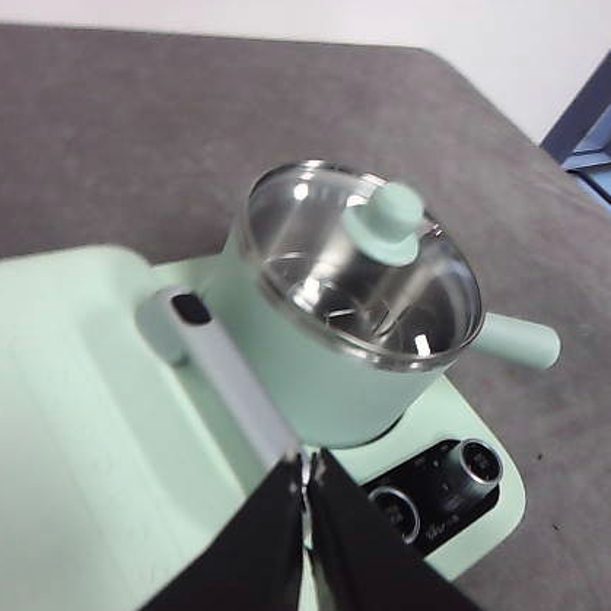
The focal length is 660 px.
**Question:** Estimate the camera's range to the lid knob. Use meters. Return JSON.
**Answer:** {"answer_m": 0.358}

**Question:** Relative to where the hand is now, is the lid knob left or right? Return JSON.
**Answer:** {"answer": "right"}

